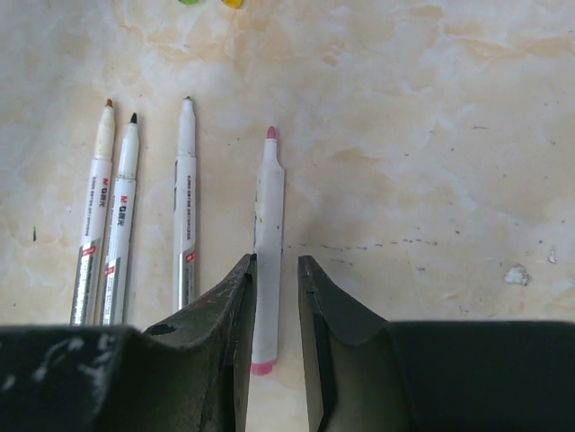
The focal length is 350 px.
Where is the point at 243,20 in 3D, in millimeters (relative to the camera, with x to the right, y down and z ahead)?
(-22, -98, 173)

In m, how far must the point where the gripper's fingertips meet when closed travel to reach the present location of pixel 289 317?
0.03

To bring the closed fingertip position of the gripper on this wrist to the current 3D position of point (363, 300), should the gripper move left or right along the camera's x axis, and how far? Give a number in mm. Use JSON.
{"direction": "right", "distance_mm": 37}

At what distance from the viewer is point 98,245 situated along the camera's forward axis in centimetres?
18.2

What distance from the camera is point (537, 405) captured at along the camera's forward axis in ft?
0.10

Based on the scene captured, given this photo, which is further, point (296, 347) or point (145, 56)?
point (145, 56)

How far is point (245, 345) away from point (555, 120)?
14.6 cm

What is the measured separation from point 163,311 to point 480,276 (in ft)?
0.48

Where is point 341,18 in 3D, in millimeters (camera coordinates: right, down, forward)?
(25, -92, 161)

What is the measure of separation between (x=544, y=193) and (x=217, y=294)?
0.429ft

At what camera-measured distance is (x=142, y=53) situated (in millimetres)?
188

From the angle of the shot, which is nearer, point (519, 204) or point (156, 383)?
point (156, 383)

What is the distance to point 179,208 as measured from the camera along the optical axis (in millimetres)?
168

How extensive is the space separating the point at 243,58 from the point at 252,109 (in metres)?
0.03

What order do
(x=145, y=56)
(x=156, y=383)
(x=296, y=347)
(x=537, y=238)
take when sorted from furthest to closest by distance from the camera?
(x=145, y=56) → (x=296, y=347) → (x=537, y=238) → (x=156, y=383)

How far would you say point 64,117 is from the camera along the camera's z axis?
200 millimetres

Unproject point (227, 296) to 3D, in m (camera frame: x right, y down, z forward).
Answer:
(-0.017, 0.022, 0.099)

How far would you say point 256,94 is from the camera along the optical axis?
0.17 metres

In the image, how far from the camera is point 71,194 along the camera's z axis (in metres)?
0.20

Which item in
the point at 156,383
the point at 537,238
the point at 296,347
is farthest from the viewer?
the point at 296,347

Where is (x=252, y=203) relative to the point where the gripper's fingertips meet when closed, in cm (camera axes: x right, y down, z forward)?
(-1.3, -2.7, 1.9)

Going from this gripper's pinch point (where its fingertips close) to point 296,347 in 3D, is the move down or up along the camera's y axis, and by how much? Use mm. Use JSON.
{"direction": "down", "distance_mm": 39}

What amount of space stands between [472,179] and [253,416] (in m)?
0.14

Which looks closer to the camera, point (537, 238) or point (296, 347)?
point (537, 238)

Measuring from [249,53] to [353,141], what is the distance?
0.225 feet

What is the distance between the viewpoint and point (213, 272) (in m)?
0.17

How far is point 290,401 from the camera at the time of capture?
6.30 inches
